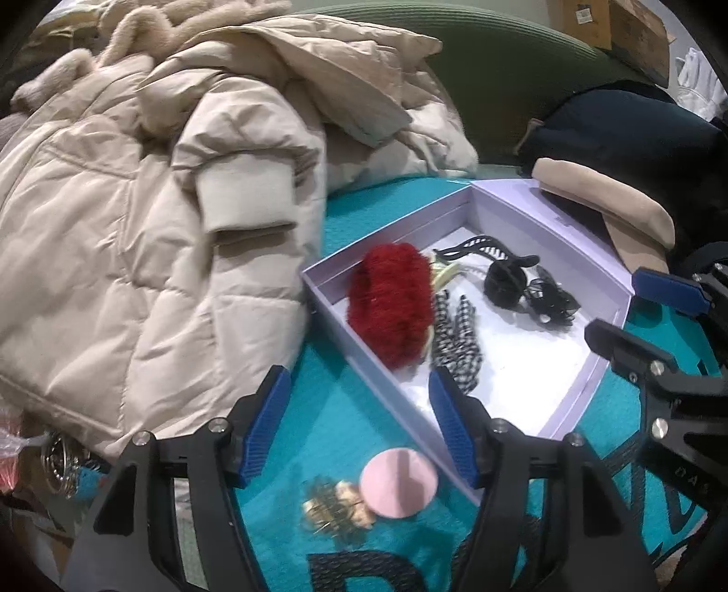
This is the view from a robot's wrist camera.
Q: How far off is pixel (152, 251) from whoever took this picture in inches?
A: 6.7 inches
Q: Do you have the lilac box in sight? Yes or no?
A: yes
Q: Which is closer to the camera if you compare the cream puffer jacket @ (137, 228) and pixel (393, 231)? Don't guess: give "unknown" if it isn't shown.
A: the cream puffer jacket @ (137, 228)
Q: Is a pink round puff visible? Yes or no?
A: yes
